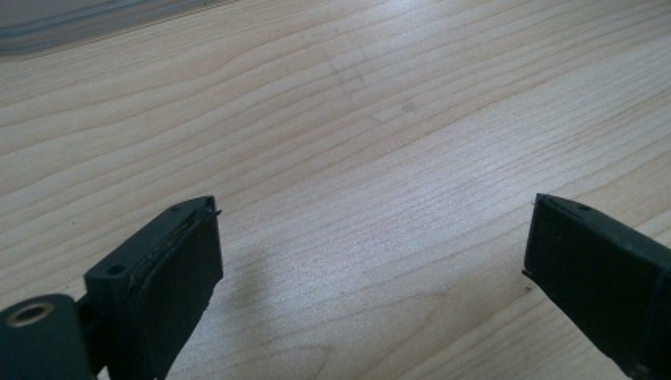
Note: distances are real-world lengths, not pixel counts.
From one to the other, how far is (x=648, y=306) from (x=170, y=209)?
0.320 ft

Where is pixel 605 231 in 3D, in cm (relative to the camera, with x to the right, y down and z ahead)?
(5.5, 0.9, 7.0)

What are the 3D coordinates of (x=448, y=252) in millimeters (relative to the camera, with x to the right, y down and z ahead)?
(39, 21, 118)

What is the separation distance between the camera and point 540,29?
0.531 ft

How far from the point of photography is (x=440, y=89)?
0.147 meters

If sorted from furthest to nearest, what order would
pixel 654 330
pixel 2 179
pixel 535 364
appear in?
pixel 2 179 → pixel 535 364 → pixel 654 330

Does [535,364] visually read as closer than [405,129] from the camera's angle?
Yes

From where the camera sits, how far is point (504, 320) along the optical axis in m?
0.109

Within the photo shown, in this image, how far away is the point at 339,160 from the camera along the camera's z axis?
0.437 ft

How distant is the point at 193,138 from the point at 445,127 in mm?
102

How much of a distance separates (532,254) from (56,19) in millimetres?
223

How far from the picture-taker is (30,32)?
160mm

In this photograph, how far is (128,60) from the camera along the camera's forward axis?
154mm

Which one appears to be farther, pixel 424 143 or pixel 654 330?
pixel 424 143

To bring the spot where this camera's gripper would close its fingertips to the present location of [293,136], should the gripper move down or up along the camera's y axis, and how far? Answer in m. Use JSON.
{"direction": "up", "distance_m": 0.029}

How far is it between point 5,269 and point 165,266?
0.313ft

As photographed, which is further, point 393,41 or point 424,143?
point 393,41

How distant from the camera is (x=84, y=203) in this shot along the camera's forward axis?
0.414ft

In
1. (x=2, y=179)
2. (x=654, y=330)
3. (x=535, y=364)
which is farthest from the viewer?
(x=2, y=179)

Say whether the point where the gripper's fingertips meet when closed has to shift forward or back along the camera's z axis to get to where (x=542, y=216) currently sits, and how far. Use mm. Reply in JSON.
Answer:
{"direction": "back", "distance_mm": 27}

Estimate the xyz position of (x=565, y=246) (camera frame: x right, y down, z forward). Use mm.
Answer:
(53, 13, 79)

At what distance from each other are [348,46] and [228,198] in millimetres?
88

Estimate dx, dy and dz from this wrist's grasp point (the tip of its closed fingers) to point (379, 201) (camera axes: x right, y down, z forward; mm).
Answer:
(6, -3, 13)

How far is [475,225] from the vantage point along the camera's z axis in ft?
0.400

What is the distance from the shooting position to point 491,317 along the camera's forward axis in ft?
0.358

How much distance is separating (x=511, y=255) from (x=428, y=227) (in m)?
0.030

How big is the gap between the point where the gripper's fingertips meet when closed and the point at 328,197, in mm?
19
